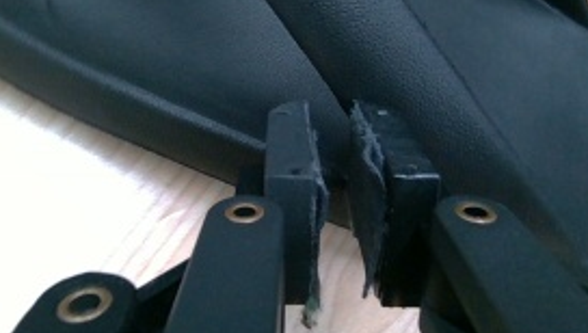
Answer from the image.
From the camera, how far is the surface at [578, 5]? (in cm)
17.9 cm
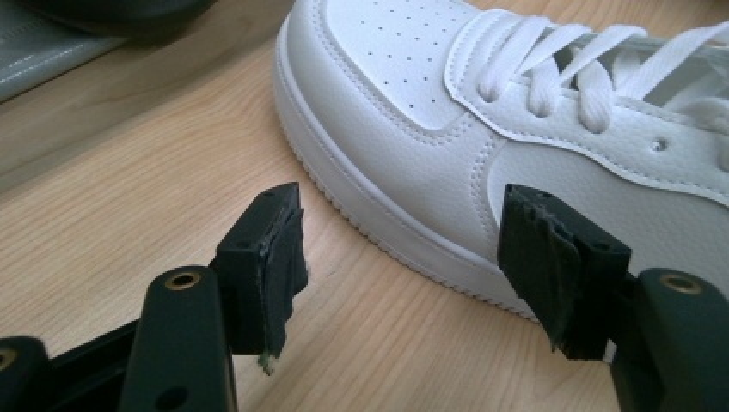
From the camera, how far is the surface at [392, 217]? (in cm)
14.4 cm
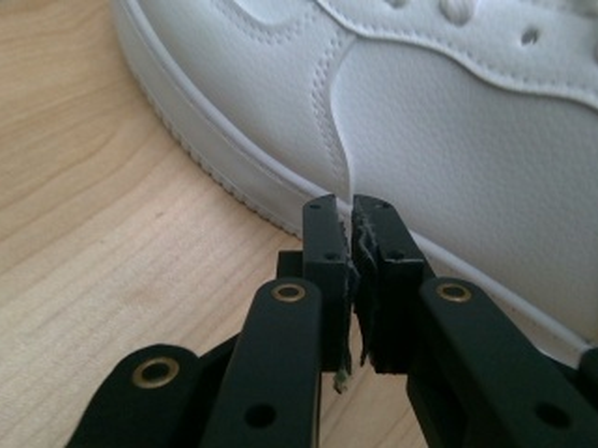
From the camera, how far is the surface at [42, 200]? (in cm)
13.1 cm
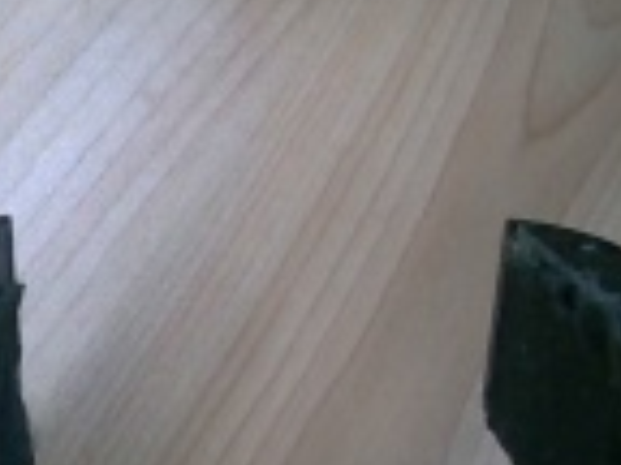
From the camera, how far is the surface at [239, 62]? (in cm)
16.7 cm
